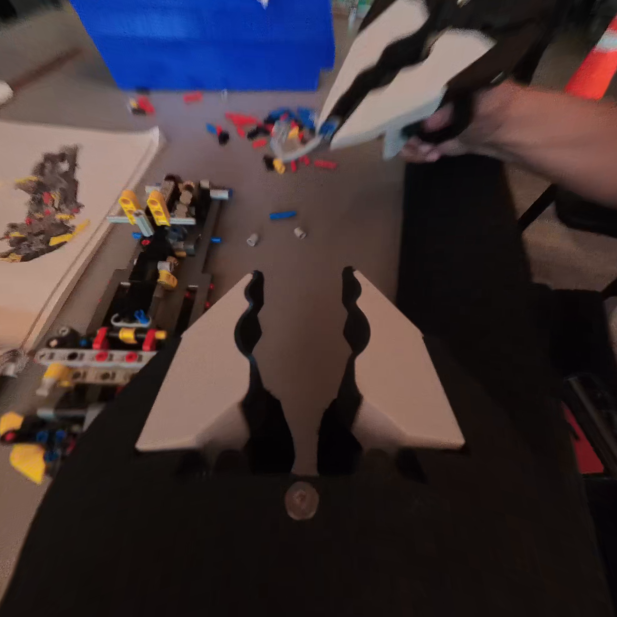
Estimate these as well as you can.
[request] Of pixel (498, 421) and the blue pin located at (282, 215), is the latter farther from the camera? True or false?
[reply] true
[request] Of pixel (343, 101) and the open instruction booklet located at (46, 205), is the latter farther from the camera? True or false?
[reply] true
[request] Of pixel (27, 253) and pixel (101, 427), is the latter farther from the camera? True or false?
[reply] false
